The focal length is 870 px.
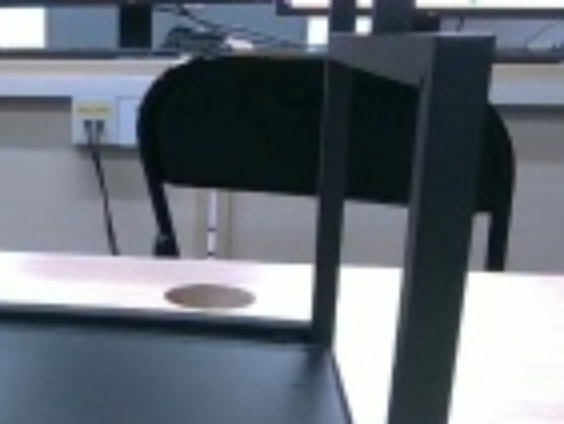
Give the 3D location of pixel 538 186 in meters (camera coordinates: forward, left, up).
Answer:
(1.629, -0.422, 0.038)

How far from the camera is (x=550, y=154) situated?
162.1 centimetres

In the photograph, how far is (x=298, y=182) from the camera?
1097 millimetres

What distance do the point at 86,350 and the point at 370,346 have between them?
145 mm

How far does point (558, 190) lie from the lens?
1.63m

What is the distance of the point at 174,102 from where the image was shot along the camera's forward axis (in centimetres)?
109.9

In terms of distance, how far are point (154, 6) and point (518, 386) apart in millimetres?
1692

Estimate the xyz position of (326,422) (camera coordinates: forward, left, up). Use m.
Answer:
(0.304, -0.015, -0.072)

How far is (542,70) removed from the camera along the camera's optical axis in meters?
1.59

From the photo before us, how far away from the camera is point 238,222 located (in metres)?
1.58

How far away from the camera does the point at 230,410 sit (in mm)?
308

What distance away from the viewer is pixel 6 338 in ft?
1.20

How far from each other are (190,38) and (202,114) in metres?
0.98

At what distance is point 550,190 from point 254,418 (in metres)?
1.40

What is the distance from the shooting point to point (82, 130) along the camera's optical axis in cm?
156.5

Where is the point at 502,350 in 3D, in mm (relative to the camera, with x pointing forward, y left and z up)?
(449, -103, -68)
